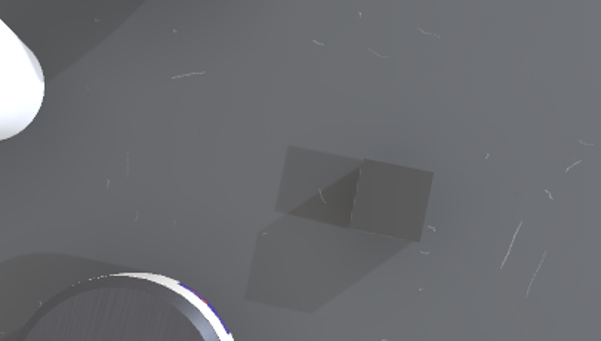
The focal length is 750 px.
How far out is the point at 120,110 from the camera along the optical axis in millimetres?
314

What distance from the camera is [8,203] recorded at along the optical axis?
1.025 feet

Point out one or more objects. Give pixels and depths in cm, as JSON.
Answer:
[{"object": "cube", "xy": [391, 200], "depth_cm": 27.9}]

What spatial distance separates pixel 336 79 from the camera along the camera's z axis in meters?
0.31

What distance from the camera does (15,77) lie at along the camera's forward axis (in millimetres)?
278

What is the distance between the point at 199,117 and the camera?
312 millimetres

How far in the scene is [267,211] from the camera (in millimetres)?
307

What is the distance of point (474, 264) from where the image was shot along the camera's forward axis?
0.30 metres

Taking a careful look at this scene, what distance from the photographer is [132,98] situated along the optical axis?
314mm
